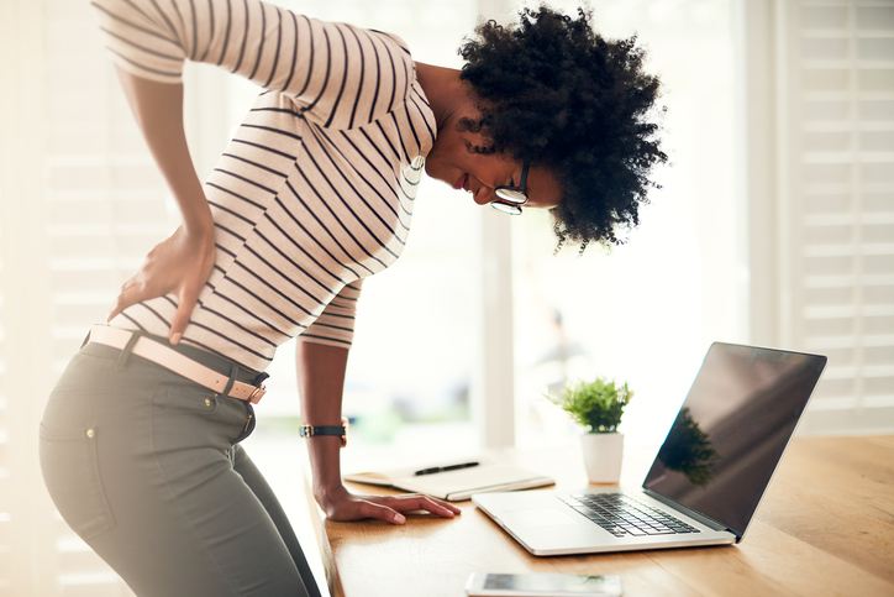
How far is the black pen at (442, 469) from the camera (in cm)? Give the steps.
Edges: (414, 473), (478, 462)
True span parallel to the image plane ≈ 11.9 cm
Span in pixels = √((478 − 414)² + (473 − 462)²) = 65 px
Focal length ≈ 700 px
Distance from the camera = focal length × true span / span in pixels = 700 × 11.9 / 65 = 128.2 cm
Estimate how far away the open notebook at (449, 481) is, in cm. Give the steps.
Edges: (344, 475), (553, 483)
True span parallel to the image plane ≈ 35.9 cm
Span in pixels = √((553 − 344)² + (483 − 475)²) = 209 px
Distance from the camera = focal length × true span / span in pixels = 700 × 35.9 / 209 = 120.2 cm
